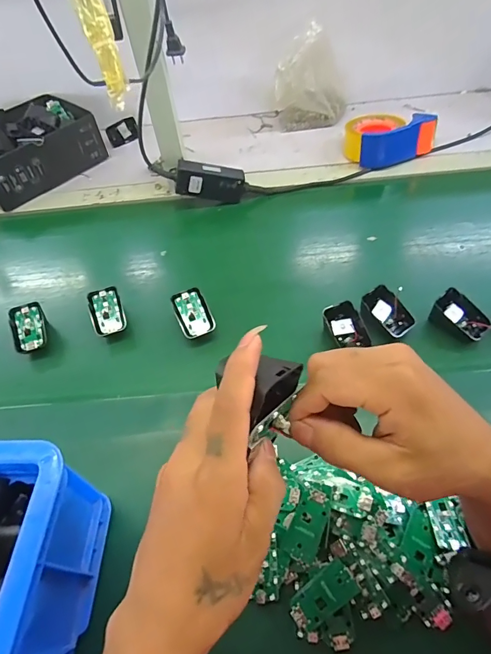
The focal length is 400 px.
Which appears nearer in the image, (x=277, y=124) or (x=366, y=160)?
(x=366, y=160)

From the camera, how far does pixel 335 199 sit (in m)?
0.79

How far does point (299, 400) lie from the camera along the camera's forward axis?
9.12 inches

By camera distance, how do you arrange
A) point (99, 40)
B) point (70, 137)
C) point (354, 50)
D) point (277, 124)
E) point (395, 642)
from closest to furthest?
point (99, 40)
point (395, 642)
point (70, 137)
point (277, 124)
point (354, 50)

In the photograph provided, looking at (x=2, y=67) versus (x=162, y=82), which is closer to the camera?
(x=162, y=82)

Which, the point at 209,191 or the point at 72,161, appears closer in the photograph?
the point at 209,191

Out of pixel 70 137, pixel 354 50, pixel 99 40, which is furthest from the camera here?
pixel 354 50

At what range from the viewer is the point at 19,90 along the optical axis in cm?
96.1

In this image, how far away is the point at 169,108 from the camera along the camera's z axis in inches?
24.52

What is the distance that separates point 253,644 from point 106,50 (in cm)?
46.8

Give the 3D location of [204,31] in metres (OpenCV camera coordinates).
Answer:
(-0.099, -0.713, 0.968)

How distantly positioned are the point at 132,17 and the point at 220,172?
0.771 ft

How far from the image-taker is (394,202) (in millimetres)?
834

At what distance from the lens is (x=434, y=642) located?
346mm

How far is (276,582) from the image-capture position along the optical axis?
37.5 centimetres

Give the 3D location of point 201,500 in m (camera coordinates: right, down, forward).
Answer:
(-0.021, 0.082, 0.189)

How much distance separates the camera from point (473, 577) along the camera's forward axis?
9.53 inches

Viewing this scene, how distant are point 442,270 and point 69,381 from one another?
590 mm

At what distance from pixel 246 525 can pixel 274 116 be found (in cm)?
89.7

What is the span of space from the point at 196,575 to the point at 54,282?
0.56 meters

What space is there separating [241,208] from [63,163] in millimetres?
361

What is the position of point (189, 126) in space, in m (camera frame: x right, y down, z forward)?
(-0.125, -0.451, 0.902)

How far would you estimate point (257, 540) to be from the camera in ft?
0.68
